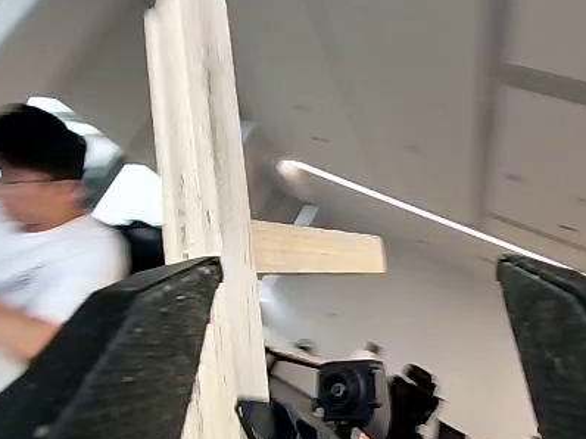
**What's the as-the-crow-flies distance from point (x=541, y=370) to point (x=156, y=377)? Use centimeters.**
6.6 centimeters

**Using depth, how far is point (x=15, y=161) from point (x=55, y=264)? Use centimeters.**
23.4 centimeters

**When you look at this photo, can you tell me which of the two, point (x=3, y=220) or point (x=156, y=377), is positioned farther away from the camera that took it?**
point (x=3, y=220)

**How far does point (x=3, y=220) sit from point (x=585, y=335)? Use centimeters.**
131.3 centimeters

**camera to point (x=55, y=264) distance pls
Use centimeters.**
107.5 centimeters

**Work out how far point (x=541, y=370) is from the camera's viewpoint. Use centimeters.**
7.4 centimeters

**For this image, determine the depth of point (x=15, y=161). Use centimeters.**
104.5 centimeters

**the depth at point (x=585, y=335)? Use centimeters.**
6.0 centimeters

